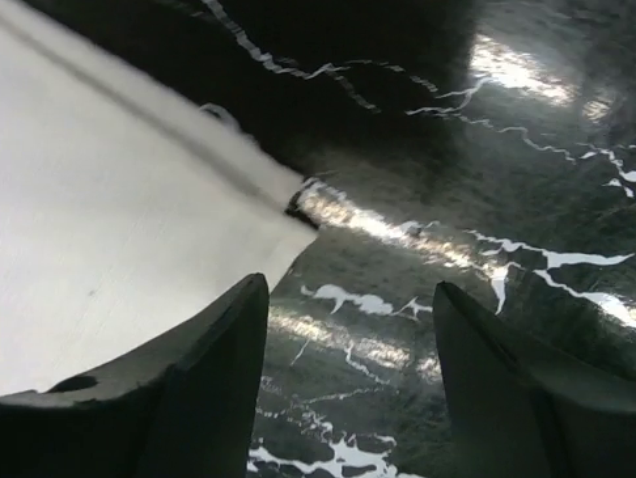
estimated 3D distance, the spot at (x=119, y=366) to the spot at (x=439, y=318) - 0.085 m
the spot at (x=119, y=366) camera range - 0.089 m
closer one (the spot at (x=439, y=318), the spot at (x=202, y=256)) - the spot at (x=439, y=318)
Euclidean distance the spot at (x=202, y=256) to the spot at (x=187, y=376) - 0.104 m
